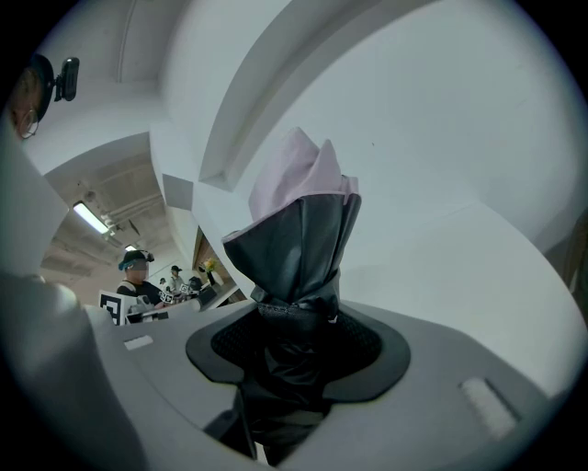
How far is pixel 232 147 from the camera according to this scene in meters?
0.623

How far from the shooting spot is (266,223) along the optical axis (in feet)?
0.268

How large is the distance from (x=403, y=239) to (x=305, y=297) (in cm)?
43.7

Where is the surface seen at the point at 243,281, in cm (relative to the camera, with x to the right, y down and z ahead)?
(-35.7, 34.2, 91.1)

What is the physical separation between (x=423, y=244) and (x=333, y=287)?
1.390 feet

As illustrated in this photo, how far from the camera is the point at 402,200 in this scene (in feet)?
1.104

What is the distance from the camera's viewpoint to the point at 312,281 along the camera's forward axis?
8.6 centimetres

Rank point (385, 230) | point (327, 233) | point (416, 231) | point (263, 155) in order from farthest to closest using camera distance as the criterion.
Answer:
point (263, 155) → point (385, 230) → point (416, 231) → point (327, 233)

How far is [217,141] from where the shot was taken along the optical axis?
51.7 cm

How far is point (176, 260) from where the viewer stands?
3.903 m

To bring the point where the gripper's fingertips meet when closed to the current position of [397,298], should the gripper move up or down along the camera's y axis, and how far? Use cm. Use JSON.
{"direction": "down", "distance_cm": 18.6}

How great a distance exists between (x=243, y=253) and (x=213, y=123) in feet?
2.030

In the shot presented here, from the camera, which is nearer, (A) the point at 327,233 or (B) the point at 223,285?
(A) the point at 327,233

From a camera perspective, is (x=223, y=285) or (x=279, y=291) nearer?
(x=279, y=291)

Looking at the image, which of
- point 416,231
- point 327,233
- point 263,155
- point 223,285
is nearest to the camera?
point 327,233

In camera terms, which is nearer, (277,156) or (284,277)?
(284,277)

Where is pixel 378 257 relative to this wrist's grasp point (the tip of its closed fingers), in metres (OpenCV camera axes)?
(0.293, 0.031, 0.313)

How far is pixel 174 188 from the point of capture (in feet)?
2.292

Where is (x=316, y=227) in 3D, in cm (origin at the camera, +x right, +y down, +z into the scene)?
(1.4, -0.3, 8.2)

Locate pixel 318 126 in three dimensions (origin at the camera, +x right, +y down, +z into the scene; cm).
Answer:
(7.7, -33.3, 37.2)

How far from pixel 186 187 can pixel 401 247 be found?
112.3cm

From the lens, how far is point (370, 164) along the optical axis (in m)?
0.347

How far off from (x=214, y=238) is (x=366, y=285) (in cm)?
90.9

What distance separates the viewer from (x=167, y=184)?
65.6 centimetres

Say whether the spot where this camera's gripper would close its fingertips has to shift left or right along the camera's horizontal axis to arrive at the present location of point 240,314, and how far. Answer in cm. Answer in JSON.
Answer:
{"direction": "left", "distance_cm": 2.8}

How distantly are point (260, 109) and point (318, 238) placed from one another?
0.628 metres

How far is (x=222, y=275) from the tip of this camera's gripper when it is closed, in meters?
1.733
